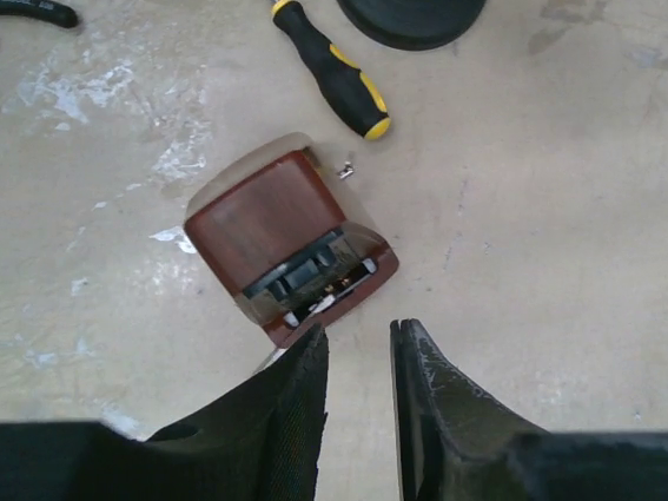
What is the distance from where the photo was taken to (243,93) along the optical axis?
0.33 m

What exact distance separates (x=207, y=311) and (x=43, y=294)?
98 mm

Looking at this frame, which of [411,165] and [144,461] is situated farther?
[411,165]

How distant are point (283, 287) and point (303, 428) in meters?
0.05

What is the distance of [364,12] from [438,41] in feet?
0.17

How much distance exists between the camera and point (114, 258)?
331mm

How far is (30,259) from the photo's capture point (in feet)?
1.08

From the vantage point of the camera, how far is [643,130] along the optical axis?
1.115 ft

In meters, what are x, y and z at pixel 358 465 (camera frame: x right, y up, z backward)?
(0.017, -0.141, -0.336)

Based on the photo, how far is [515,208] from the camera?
1.108 feet

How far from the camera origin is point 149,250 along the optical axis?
331mm

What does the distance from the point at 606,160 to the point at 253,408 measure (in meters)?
0.34

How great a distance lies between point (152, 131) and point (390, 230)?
16.3 centimetres

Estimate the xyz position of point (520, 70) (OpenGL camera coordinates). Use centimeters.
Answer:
(13.0, 12.6, -33.7)

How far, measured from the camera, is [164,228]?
0.33m

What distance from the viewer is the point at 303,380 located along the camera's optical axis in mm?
103

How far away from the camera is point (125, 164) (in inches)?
13.02

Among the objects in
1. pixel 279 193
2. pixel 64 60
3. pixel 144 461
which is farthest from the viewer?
pixel 64 60

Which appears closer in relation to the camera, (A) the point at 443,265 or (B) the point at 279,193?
(B) the point at 279,193

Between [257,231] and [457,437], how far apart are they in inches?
3.31

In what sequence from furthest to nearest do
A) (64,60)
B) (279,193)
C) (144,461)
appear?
(64,60)
(279,193)
(144,461)

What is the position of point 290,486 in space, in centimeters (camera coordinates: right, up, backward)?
(-0.7, -4.0, -8.8)

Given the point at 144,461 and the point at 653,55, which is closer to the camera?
the point at 144,461
